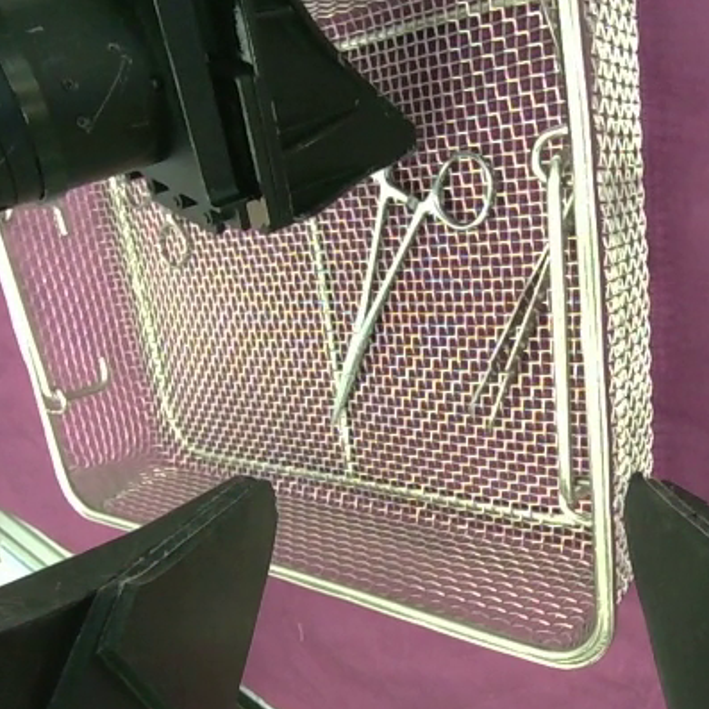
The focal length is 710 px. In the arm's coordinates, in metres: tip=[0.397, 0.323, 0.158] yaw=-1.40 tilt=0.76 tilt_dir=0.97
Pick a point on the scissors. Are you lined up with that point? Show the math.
Scissors: pixel (431, 208)
Spot straight below the gripper: (592, 377)
Gap right in the picture ~ -0.101 m
Gap up in the picture ~ 0.038 m
Picture right, in the arm's axes = (cos(yaw), sin(yaw)) = (cos(-1.40), sin(-1.40)) = (0.170, -0.985)
Picture up, in the arm's axes = (-sin(yaw), cos(yaw)) = (0.985, 0.170)
Move = gap right * picture right + gap up * picture up = -0.101 * (0.170, -0.985) + 0.038 * (0.985, 0.170) = (0.020, 0.106) m
Goal = tip + move = (0.397, 0.323) + (0.020, 0.106) = (0.417, 0.429) m
Length of the move = sqrt(0.020**2 + 0.106**2) = 0.108 m
Lined up (within 0.02 m)? 0.108 >= 0.02, so no
